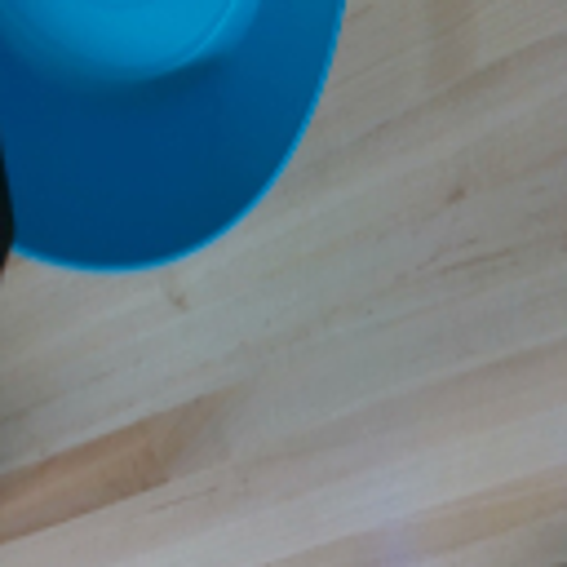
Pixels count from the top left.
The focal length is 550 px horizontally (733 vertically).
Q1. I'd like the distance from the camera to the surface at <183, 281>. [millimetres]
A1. approximately 214 mm

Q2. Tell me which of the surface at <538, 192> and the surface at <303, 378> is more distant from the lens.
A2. the surface at <303, 378>

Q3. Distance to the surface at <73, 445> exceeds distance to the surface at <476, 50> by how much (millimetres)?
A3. approximately 70 mm

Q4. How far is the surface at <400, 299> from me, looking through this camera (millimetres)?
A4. approximately 227 mm

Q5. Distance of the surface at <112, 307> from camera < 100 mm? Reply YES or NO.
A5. NO

